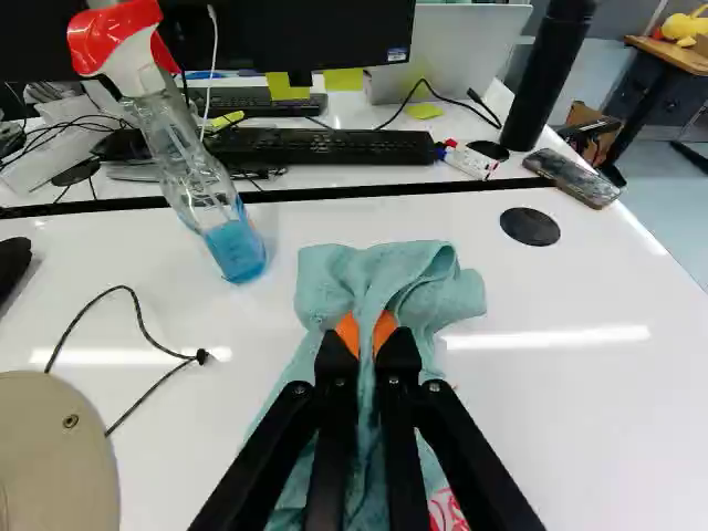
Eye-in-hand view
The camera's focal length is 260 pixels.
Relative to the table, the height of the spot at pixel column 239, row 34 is 7.6 in.
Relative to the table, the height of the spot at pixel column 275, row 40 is 7.2 in.
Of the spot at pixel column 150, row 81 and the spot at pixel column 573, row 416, the spot at pixel column 573, row 416 is lower.
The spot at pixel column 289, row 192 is 0.0 in above the table.
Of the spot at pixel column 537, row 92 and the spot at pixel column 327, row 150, the spot at pixel column 327, row 150 is lower.
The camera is 11.4 in above the table.
